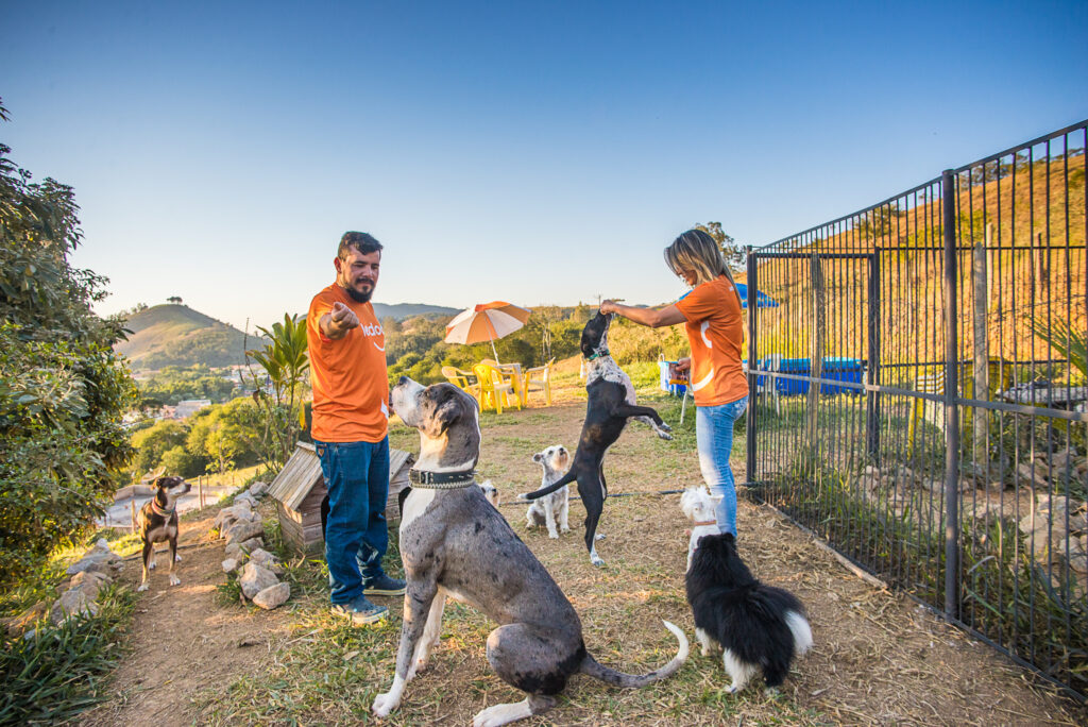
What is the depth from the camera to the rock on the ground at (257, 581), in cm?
370.7
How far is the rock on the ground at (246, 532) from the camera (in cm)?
469.1
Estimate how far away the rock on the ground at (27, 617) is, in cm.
333.4
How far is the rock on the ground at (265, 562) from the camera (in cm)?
397.2
